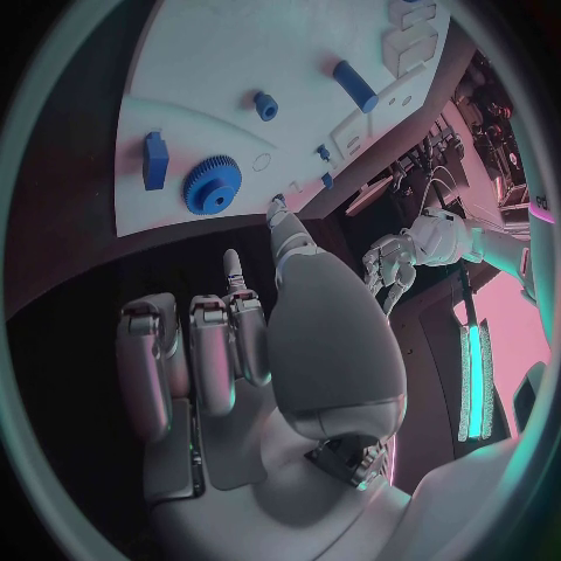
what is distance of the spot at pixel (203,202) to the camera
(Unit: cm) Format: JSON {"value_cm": 13.2}
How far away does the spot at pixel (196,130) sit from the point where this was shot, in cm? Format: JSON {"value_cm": 8.7}
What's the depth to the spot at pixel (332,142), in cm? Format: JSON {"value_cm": 19.6}
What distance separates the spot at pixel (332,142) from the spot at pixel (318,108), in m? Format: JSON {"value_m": 0.093}
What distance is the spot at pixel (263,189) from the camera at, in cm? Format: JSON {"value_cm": 22.1}
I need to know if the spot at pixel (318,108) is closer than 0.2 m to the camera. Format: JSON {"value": true}
